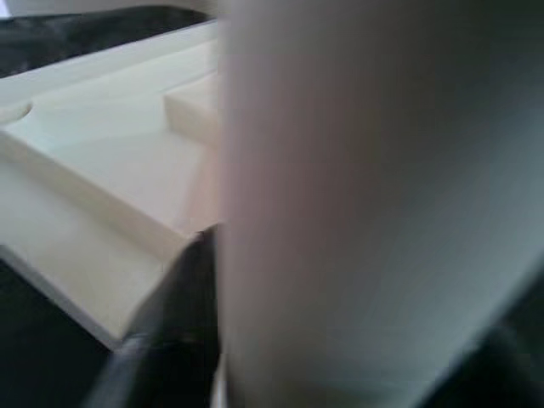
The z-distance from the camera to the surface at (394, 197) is 5.0 cm.
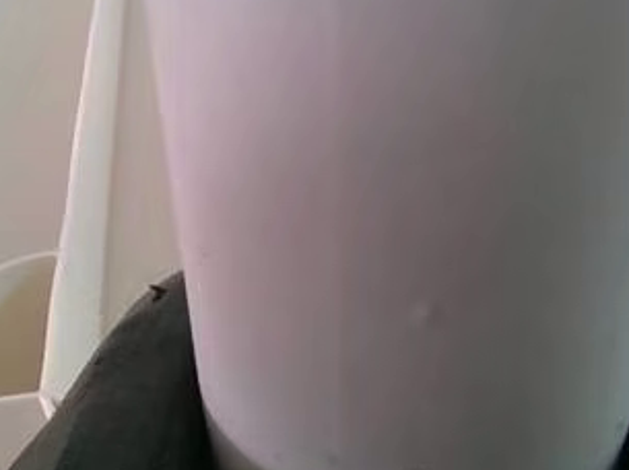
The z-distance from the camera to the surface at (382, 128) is 5.0 cm.
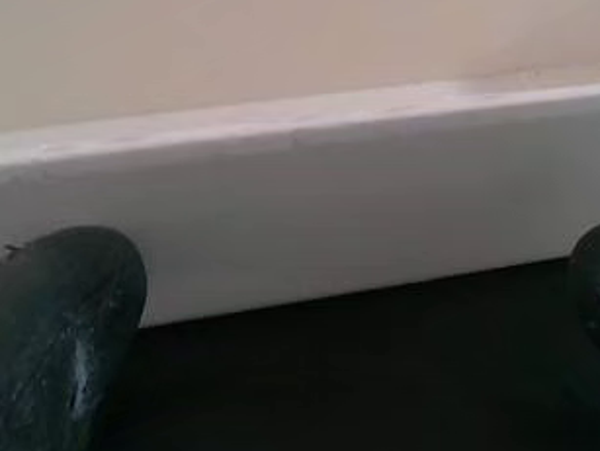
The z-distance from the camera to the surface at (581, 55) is 16.0 cm.
